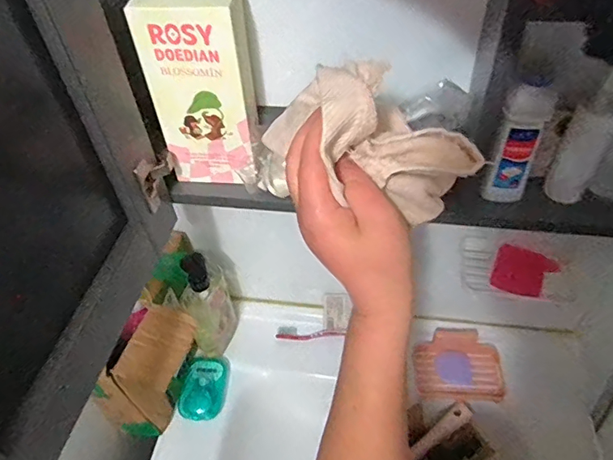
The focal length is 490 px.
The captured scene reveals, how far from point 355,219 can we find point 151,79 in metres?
0.256

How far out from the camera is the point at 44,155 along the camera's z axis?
1.361ft

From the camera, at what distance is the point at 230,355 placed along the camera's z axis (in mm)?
774

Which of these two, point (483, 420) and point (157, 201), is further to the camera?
point (483, 420)

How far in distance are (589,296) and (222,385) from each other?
1.802 ft

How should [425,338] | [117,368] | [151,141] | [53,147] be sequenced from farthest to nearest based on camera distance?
[425,338] > [117,368] > [151,141] > [53,147]

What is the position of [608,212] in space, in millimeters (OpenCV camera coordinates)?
(298, -17, 490)

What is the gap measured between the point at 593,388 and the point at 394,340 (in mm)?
515

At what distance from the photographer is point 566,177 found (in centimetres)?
49.3

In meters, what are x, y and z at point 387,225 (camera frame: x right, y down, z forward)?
(0.053, -0.003, 0.324)

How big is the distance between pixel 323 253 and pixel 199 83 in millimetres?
222

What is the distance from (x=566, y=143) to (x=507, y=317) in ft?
1.157

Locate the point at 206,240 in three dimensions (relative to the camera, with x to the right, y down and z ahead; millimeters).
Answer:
(-149, 16, 723)

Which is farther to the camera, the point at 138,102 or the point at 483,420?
the point at 483,420

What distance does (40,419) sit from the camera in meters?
0.365

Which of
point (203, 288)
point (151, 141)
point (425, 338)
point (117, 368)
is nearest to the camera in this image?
point (151, 141)

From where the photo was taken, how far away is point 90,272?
17.32 inches

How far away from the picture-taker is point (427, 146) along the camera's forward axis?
0.355 m

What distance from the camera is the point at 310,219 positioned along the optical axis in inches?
13.10

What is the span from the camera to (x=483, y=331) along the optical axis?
2.459 ft

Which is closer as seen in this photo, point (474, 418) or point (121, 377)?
point (121, 377)

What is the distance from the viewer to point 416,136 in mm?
354

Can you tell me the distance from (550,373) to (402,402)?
479mm
